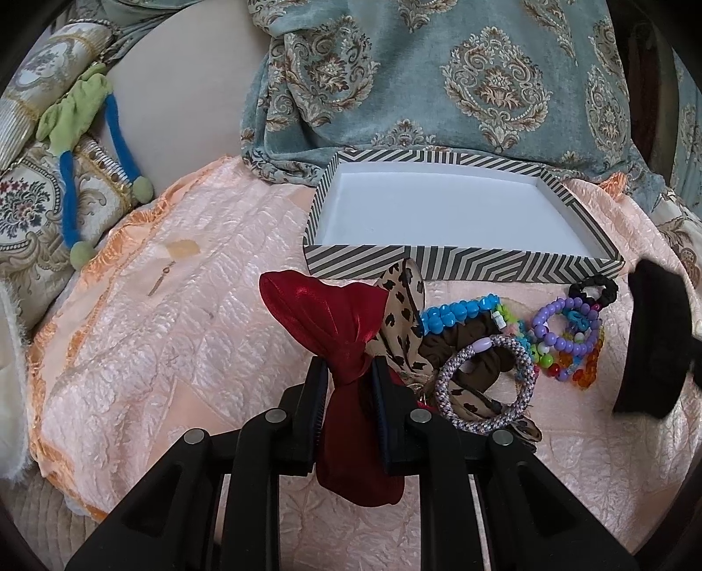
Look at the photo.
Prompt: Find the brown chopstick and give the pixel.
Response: I don't see a brown chopstick.

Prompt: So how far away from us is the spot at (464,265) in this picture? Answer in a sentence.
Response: I'd estimate 20.0 cm.

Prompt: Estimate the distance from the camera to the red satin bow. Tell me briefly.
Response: Close to 11.4 cm.

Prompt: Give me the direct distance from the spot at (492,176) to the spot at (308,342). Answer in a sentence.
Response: My estimate is 38.5 cm.

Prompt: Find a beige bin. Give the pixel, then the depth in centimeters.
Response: I don't see a beige bin.

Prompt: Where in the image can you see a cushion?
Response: (439,79)

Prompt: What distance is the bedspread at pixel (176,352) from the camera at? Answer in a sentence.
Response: The bedspread at pixel (176,352) sits about 15.8 cm away.

